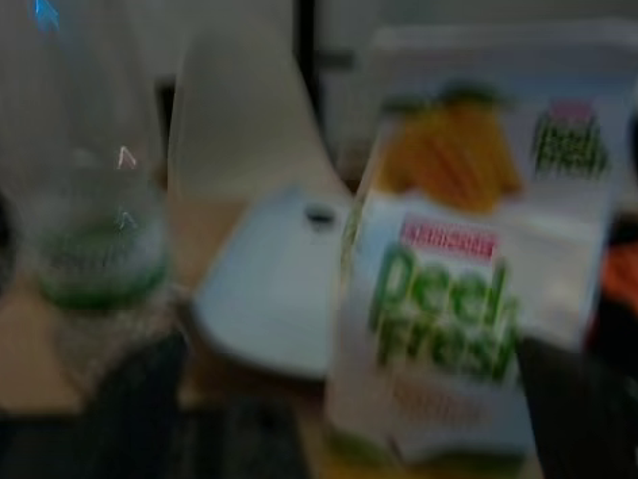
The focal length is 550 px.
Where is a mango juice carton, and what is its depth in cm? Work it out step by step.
Location: (473, 244)
Opposite edges: (344, 271), (587, 318)
Apparent span = √((587 − 344)² + (318 − 271)²) = 248 px
Actual span ≈ 6.8 cm
Distance from the camera = focal length × actual span / apparent span = 550 × 6.8 / 248 = 15.1 cm
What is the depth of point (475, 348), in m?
0.16
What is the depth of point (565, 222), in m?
0.15
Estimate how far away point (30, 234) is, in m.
0.26
